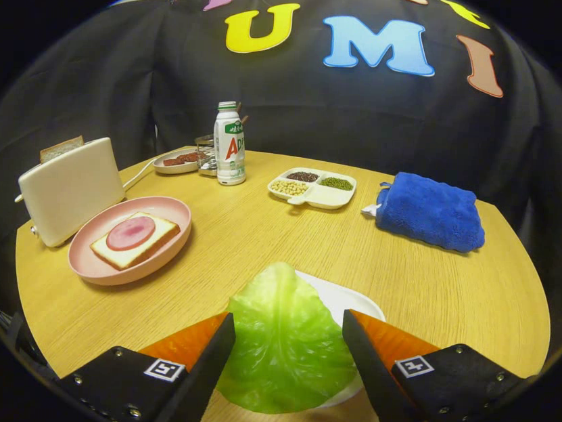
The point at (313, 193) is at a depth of 15.6 inches.
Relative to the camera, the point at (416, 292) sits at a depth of 7.8 inches.
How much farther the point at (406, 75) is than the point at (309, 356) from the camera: 12.3 inches.
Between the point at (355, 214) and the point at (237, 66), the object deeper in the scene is the point at (237, 66).
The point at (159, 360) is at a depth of 2.4 inches.
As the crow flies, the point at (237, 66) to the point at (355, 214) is 29.0 inches.
